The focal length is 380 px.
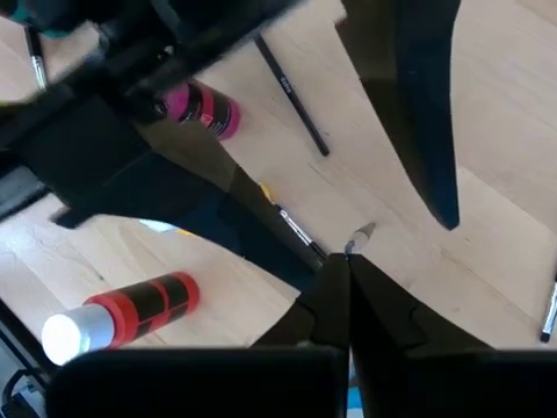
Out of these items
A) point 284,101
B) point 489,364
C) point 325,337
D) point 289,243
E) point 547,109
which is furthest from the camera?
point 284,101

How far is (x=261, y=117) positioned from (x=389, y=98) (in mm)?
176

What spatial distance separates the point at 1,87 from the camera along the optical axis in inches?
14.05

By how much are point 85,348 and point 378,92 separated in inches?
7.57

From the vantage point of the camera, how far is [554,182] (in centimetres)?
20.2

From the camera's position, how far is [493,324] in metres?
0.216

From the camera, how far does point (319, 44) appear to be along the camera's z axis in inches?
9.86

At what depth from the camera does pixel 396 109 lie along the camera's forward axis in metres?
0.099

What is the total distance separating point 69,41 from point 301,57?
205 millimetres

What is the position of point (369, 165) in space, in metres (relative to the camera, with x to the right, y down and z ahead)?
(0.059, -0.028, 0.241)

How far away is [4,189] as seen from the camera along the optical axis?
0.084 meters

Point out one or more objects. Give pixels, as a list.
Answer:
- brush [297, 236]

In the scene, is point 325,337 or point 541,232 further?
point 541,232

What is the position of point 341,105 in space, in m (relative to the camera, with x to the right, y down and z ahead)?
(0.042, -0.069, 0.246)

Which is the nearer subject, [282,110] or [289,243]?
[289,243]

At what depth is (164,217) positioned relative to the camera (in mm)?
95

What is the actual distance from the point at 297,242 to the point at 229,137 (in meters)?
0.175

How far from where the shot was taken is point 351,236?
246mm
